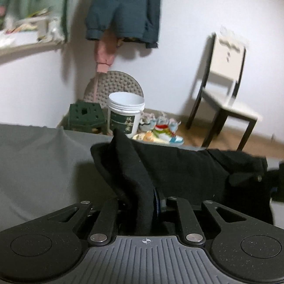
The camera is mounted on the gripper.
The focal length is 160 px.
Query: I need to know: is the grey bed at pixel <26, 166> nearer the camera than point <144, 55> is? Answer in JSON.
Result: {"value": true}
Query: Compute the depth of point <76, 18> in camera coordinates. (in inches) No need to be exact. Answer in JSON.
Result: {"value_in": 29}
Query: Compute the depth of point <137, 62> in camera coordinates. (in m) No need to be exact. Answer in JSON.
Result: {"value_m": 1.18}
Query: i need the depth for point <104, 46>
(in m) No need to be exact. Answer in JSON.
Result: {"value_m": 0.82}
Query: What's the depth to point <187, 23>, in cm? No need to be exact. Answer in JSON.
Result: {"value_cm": 99}
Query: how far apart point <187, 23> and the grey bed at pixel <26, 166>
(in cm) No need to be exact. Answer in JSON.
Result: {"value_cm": 135}
